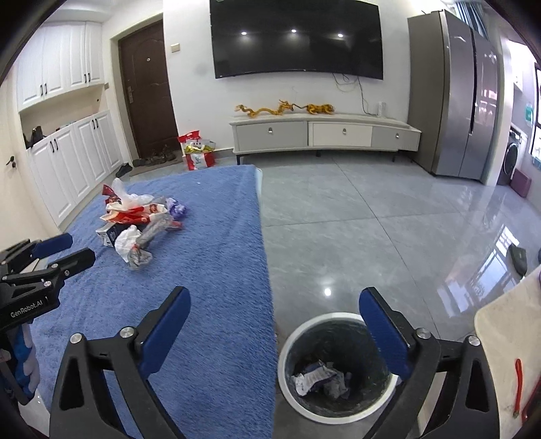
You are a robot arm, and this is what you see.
What is the depth value of the waste bin at [294, 341]? No need to be exact.
Answer: ~381 millimetres
Measure the straight-line distance from the waste bin at [294, 341] to point [283, 238]. No need to be exact.
Answer: ~653 millimetres
between point [261, 158] and point [283, 238] which is further from camera
Answer: point [261, 158]
If I'm looking through this camera, how far away is point [415, 263]? No need to be exact.
Answer: ~808 millimetres
I'm wondering how far point [306, 230] is from point [108, 268]. No need to be exact.
Answer: ~889 millimetres
Is it point [177, 179] or point [306, 230] that's farther from the camera?
Answer: point [306, 230]
Compare point [108, 268] with point [176, 133]: which one is closer to the camera?
Answer: point [108, 268]
